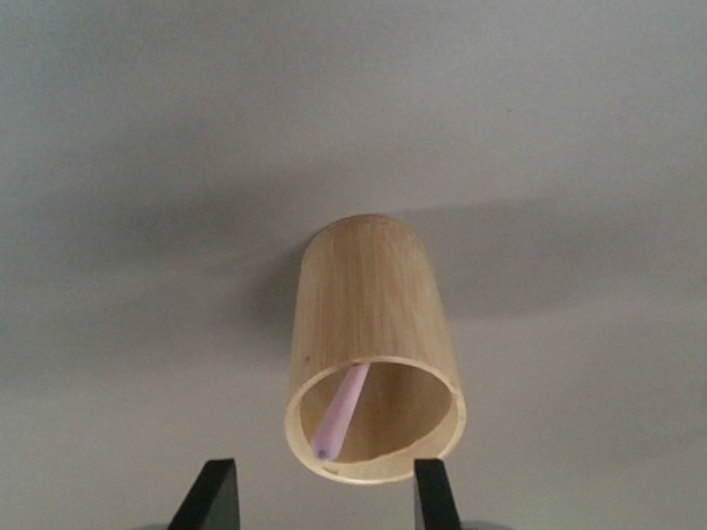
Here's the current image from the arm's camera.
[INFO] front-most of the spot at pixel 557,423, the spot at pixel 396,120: the spot at pixel 396,120
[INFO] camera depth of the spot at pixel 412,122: 334 mm
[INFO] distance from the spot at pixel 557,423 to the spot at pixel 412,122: 259 mm
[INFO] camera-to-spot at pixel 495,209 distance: 364 mm
